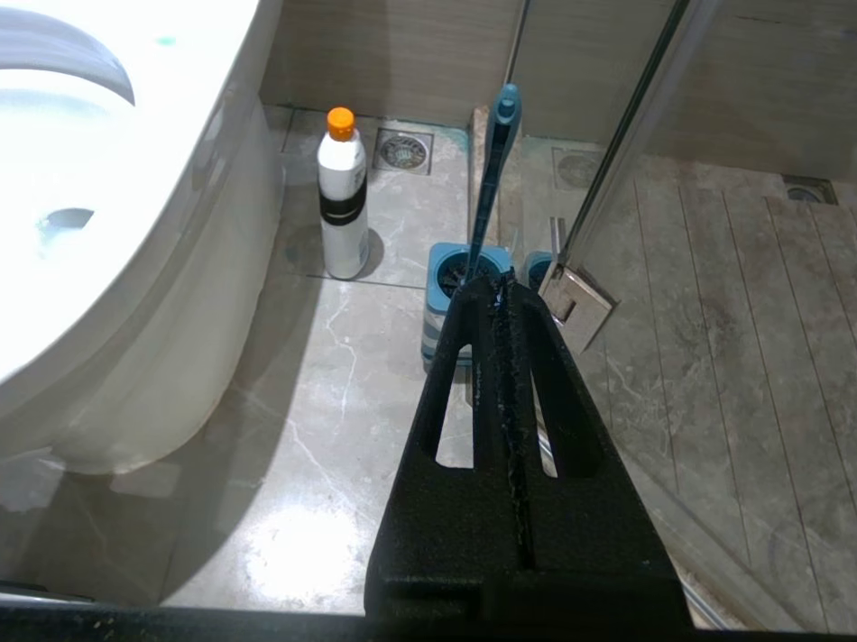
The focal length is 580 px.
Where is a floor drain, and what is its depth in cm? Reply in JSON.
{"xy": [404, 151], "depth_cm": 100.9}
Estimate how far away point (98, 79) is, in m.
0.555
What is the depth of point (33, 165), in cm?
60.8
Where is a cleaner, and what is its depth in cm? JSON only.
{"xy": [344, 194], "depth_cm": 72.6}
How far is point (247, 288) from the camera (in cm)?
81.3
